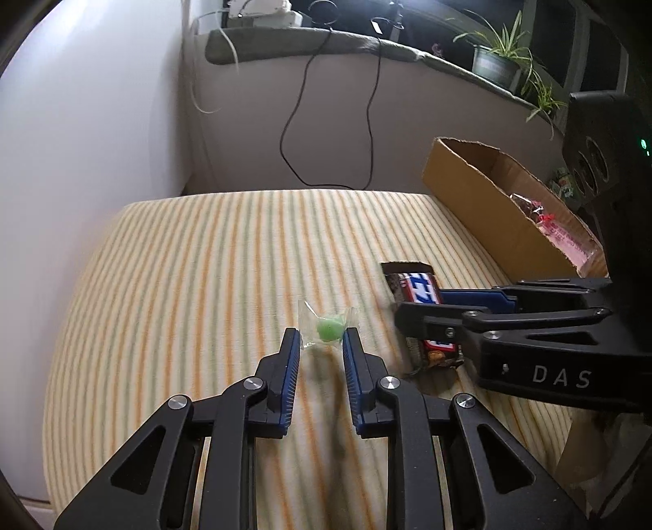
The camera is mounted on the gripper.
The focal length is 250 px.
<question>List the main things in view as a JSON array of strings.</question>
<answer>["black gripper with blue-lined fingers", "second black robot arm marked DAS", "green candy in clear wrapper", "wrapped snack bar", "striped surface", "open cardboard box", "pink package", "potted plant", "black cable", "white cable", "window", "white wall"]</answer>
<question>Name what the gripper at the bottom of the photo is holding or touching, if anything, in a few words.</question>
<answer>A green candy in clear wrapping</answer>
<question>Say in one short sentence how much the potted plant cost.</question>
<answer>I can't tell the plant's price from a photo.</answer>
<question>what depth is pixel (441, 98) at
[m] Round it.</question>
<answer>0.42</answer>
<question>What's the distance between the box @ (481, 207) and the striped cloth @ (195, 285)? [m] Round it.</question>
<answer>0.24</answer>
